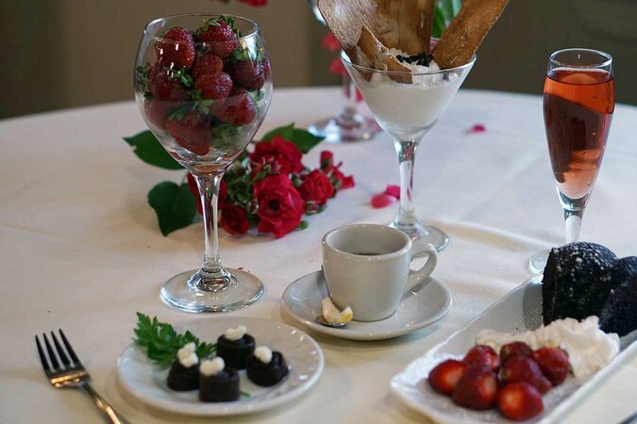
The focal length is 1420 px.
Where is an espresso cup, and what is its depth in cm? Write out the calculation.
Location: (373, 268)
Edges: (324, 272), (437, 262)
Size in pixels = sqrt((437 - 324)^2 + (272 - 262)^2) = 113 px
Real size ≈ 8.4 cm
Distance from the camera = focal length * real size / size in pixels = 1420 * 8.4 / 113 = 105.6 cm
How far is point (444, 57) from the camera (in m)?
1.206
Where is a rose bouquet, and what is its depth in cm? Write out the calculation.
Location: (251, 186)
Edges: (149, 193), (353, 180)
Size in pixels = sqrt((353 - 149)^2 + (193 - 180)^2) = 204 px
Real size ≈ 18.2 cm
Distance from the camera = focal length * real size / size in pixels = 1420 * 18.2 / 204 = 126.7 cm
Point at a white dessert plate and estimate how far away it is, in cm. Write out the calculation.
Location: (258, 398)
Edges: (120, 383), (322, 358)
Size in pixels = sqrt((322 - 120)^2 + (383 - 358)^2) = 204 px
Real size ≈ 13.8 cm
Distance from the camera = focal length * real size / size in pixels = 1420 * 13.8 / 204 = 96.1 cm
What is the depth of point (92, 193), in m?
1.336
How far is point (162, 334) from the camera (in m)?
0.984
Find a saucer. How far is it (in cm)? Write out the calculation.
Location: (391, 327)
Edges: (283, 306), (445, 312)
Size in pixels = sqrt((445 - 283)^2 + (312 - 306)^2) = 162 px
Real size ≈ 12.2 cm
Distance from the camera = focal length * real size / size in pixels = 1420 * 12.2 / 162 = 106.9 cm
